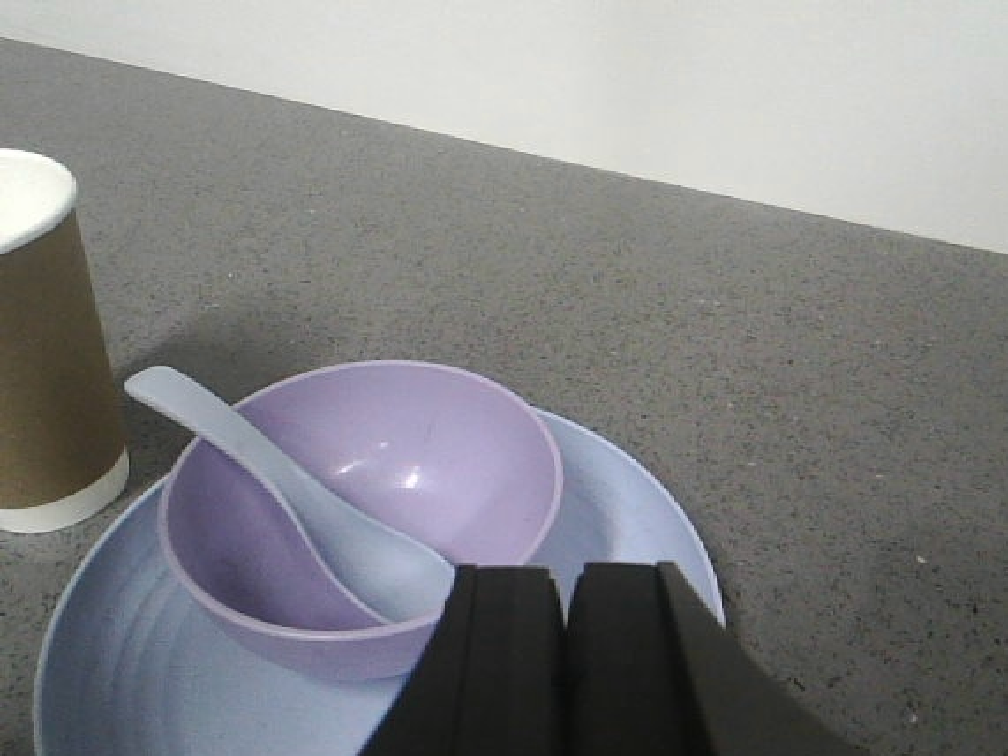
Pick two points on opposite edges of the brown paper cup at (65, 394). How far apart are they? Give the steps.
Real span: about 14.4 cm
Opposite edges: (65, 166), (65, 527)
Span in the image = 527 - 166 = 361 px
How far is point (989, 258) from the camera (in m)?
0.571
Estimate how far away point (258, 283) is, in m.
0.510
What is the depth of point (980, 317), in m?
0.515
